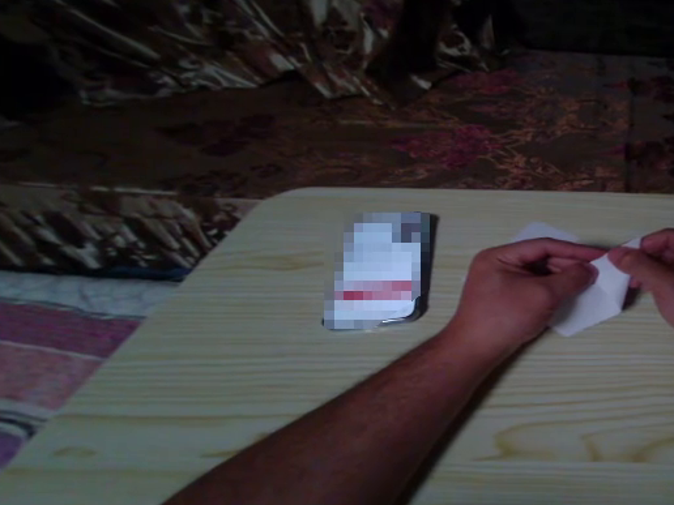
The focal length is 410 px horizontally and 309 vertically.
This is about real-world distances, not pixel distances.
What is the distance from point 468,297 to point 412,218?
0.219 m

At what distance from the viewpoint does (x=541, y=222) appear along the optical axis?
1.330 feet

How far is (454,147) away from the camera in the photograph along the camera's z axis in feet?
2.882

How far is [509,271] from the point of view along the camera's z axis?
0.879ft

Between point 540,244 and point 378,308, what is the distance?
0.556 feet

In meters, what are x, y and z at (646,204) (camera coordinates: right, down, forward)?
(0.304, -0.068, 0.370)

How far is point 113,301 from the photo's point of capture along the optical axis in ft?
3.360

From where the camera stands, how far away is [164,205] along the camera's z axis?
1.023 m

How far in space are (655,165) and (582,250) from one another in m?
0.614

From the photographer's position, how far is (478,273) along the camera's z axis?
27.8cm

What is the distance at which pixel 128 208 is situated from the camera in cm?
109.4

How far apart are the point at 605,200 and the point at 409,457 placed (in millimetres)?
356

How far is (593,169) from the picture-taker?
0.699m

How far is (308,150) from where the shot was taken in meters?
1.008

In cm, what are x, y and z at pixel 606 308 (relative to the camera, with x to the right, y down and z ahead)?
(17.7, 6.0, 26.6)

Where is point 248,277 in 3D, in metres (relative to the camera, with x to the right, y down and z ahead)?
(-0.072, 0.031, 0.494)
